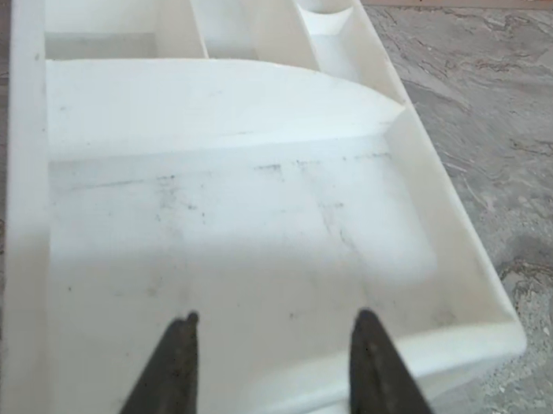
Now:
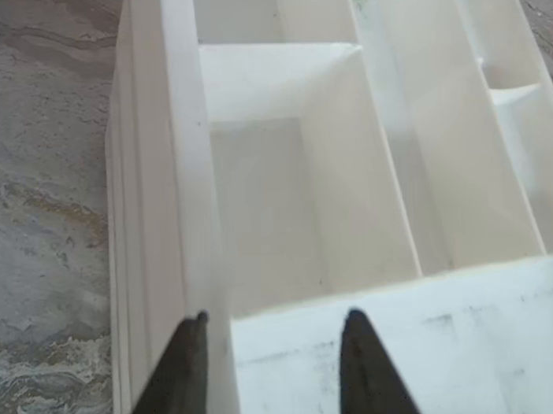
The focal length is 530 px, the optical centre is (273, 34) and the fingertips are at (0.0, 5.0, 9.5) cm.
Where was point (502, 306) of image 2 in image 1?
[326, 162]
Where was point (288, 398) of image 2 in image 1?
[130, 210]
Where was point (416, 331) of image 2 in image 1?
[248, 175]
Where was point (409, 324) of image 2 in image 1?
[242, 169]
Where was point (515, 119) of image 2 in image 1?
[340, 45]
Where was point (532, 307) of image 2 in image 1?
[353, 165]
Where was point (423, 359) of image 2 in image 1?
[254, 192]
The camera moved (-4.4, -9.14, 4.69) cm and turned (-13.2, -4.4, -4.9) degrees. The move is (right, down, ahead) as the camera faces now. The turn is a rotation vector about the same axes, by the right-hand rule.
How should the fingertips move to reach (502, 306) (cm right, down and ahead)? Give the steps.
Match in image 1: (326, 162)
Lens distortion: small
Without the rotation = (326, 162) rotated by (13.2, 4.4, 4.9) degrees = (360, 44)
Disparity in y = 44 - 306 = -262 px
Pixels from centre = 44 - 34 = 10 px
Depth = (focal length * move down - pixels from centre * move ahead) / disparity = (530 * (-9.14) - 10 * 4.69) / (-262) = (-4844.2 - 46.9) / (-262) = -4891.1 / (-262) = 18.7 cm
Right of the camera: about 8.1 cm
Down from the camera: about 9.0 cm
From the fingertips = (right, down, depth) - fingertips = (8.1, 9.0, 18.7) - (0.0, 5.0, 9.5) = (8.1, 4.0, 9.2) cm
Between the fingers? no
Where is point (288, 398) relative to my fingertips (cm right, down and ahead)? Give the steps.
Match in image 1: (130, 210)
Lens distortion: small
Without the rotation = (130, 210) rotated by (13.2, 4.4, 4.9) degrees = (170, 70)
Disparity in y = 70 - 398 = -328 px
Pixels from centre = 70 - 34 = 36 px
Depth = (focal length * move down - pixels from centre * move ahead) / disparity = (530 * (-9.14) - 36 * 4.69) / (-328) = (-4844.2 - 168.84) / (-328) = -5013.04 / (-328) = 15.3 cm
Right of the camera: about 0.5 cm
Down from the camera: about 9.8 cm
From the fingertips = (right, down, depth) - fingertips = (0.5, 9.8, 15.3) - (0.0, 5.0, 9.5) = (0.5, 4.8, 5.8) cm
Between the fingers? no
